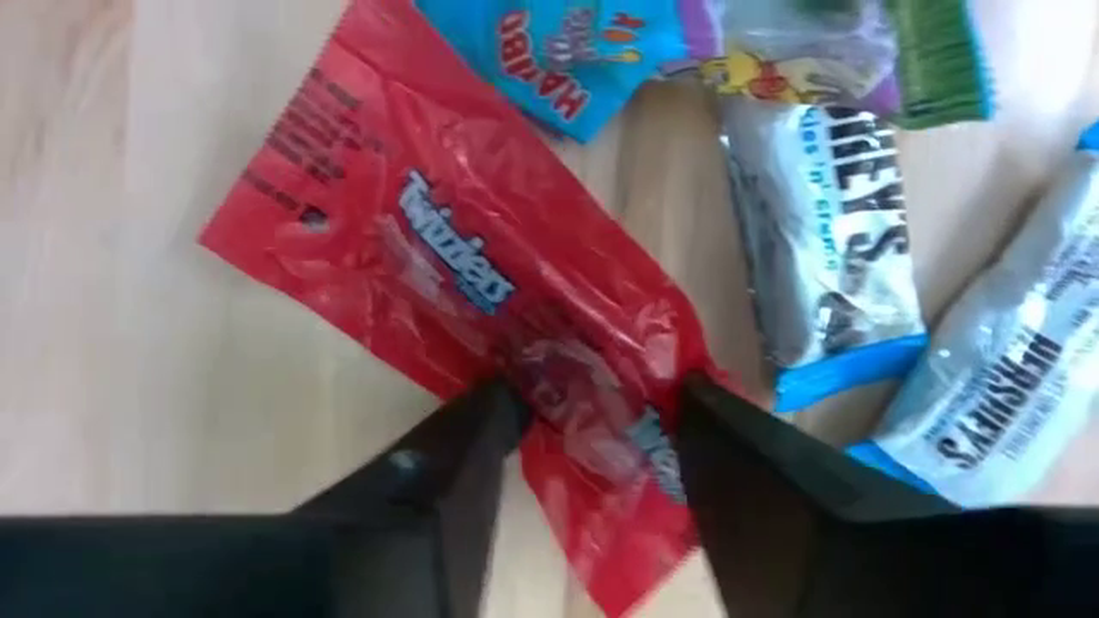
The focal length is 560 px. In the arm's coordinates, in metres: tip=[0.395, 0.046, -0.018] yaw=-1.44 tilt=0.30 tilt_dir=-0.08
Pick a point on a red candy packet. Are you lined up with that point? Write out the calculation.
Red candy packet: at (406, 213)
Going straight down, the gripper lands at: (600, 398)
Error right in the image ≈ -0.033 m
Error up in the image ≈ 0.034 m
Image right, in the arm's axes = (cos(yaw), sin(yaw)) = (cos(-1.44), sin(-1.44)) = (0.130, -0.991)
Image up, in the arm's axes = (-sin(yaw), cos(yaw)) = (0.991, 0.130)
Move = error right · image right + error up · image up = -0.033 · (0.130, -0.991) + 0.034 · (0.991, 0.130) = (0.029, 0.037) m
Target = tip + move = (0.395, 0.046) + (0.029, 0.037) = (0.424, 0.083) m
Distance to move = √(0.029² + 0.037²) = 0.047 m
Lined up (within 0.02 m)? 0.047 ≥ 0.02, so no
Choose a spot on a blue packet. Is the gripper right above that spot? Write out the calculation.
Blue packet: at (567, 54)
Going straight down, the gripper lands at: (600, 398)
Error right in the image ≈ -0.009 m
Error up in the image ≈ 0.057 m
Image right, in the arm's axes = (cos(yaw), sin(yaw)) = (cos(-1.44), sin(-1.44)) = (0.130, -0.991)
Image up, in the arm's axes = (-sin(yaw), cos(yaw)) = (0.991, 0.130)
Move = error right · image right + error up · image up = -0.009 · (0.130, -0.991) + 0.057 · (0.991, 0.130) = (0.055, 0.016) m
Target = tip + move = (0.395, 0.046) + (0.055, 0.016) = (0.450, 0.062) m
Distance to move = √(0.055² + 0.016²) = 0.057 m
Lined up (within 0.02 m)? 0.057 ≥ 0.02, so no
